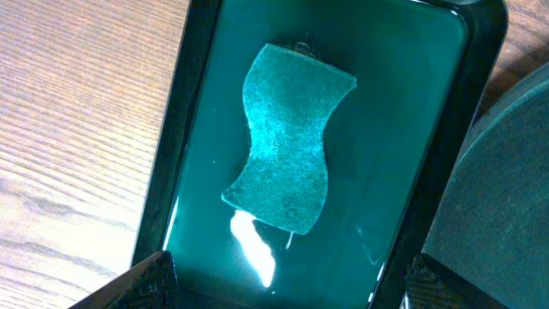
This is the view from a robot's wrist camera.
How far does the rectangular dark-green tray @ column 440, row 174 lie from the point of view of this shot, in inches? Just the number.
8.5

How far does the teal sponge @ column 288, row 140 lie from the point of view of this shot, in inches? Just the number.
8.8

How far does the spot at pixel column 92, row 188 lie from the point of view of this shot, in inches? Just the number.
10.7

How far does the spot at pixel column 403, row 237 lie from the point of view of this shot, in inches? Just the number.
9.6

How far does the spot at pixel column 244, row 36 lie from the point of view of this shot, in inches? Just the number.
9.4

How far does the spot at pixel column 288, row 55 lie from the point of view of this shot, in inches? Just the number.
8.4

